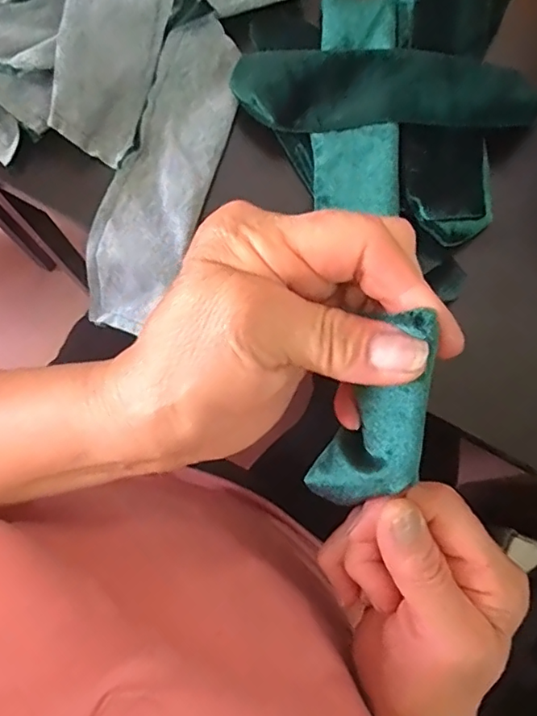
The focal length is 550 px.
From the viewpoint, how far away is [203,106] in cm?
31.0

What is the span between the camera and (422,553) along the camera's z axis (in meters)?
0.226

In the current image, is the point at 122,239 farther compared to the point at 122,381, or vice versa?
the point at 122,239

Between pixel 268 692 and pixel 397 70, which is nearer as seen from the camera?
pixel 268 692

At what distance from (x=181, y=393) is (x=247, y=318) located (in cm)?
3.4

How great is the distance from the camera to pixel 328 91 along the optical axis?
11.53 inches

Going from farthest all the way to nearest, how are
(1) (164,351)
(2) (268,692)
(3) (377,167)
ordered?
(3) (377,167) → (2) (268,692) → (1) (164,351)

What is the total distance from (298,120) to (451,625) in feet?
0.824

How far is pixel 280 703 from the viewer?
22.8 centimetres

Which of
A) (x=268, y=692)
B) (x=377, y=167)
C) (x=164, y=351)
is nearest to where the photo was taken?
(x=164, y=351)

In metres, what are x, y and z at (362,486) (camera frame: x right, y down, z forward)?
(0.039, 0.053, 0.228)

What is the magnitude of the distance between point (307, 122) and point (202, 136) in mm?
59

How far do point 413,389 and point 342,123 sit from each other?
0.170 meters

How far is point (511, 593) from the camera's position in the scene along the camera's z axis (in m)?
0.231

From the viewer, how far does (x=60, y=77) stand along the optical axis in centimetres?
27.8

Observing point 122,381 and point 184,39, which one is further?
point 184,39

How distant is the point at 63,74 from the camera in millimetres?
279

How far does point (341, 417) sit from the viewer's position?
0.713ft

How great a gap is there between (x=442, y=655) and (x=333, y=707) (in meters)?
0.057

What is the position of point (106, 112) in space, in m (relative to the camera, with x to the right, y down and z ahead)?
(-0.088, -0.133, 0.296)

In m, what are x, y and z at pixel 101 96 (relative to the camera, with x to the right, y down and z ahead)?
(-0.089, -0.139, 0.292)

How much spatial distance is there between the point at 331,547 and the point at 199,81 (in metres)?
0.263

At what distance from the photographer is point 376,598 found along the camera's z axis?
0.252m
